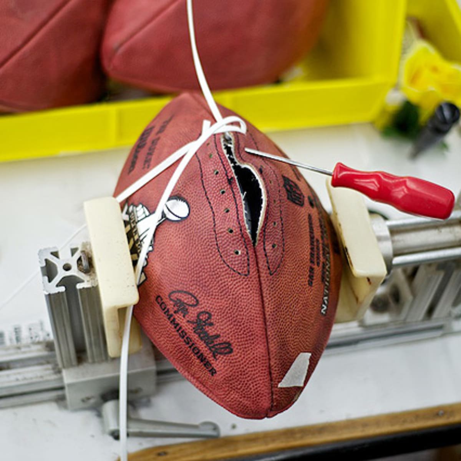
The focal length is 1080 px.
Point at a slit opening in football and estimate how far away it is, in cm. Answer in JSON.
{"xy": [246, 188], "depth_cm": 87.4}
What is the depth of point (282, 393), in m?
0.866
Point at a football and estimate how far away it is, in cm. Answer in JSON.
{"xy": [232, 263], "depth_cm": 85.4}
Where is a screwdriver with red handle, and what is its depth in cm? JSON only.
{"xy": [387, 187], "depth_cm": 85.6}
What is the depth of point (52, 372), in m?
1.010
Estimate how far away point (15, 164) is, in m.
1.193
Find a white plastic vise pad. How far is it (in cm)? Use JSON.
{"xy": [112, 271], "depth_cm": 86.4}
